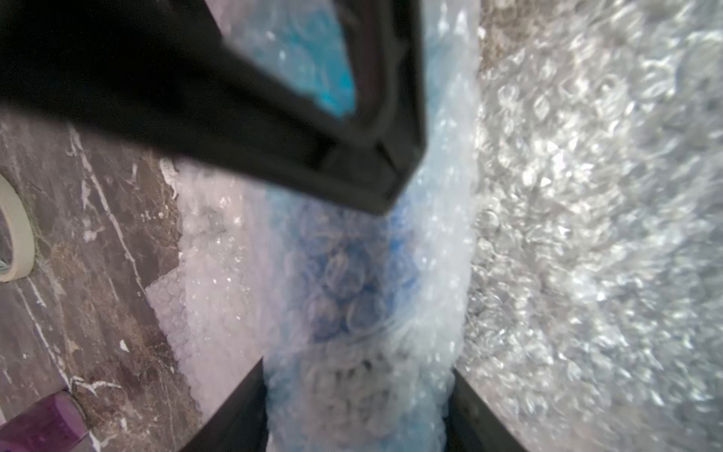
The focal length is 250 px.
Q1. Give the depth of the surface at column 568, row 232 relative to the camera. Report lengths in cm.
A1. 9.3 centimetres

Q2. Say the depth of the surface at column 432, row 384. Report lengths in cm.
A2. 6.7 centimetres

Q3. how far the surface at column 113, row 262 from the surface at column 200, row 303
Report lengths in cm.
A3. 8.1 centimetres

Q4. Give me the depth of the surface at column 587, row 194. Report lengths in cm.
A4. 8.9 centimetres

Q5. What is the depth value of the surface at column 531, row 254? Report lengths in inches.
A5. 3.8 inches

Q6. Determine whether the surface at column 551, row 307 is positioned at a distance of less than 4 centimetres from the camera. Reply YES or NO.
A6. NO

